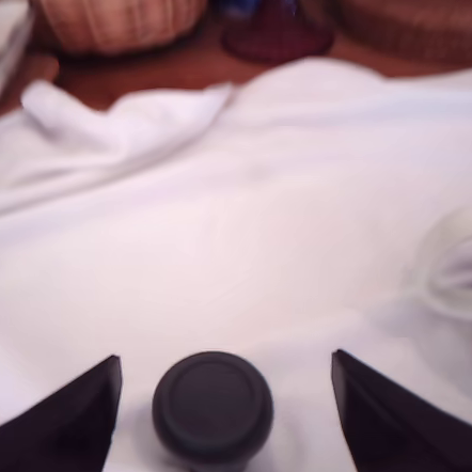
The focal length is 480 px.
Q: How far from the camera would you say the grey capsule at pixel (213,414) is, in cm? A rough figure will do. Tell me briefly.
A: The camera sees the grey capsule at pixel (213,414) at a depth of 14 cm.
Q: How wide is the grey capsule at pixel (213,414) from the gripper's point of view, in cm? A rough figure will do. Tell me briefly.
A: The span of the grey capsule at pixel (213,414) from edge to edge is 4 cm.
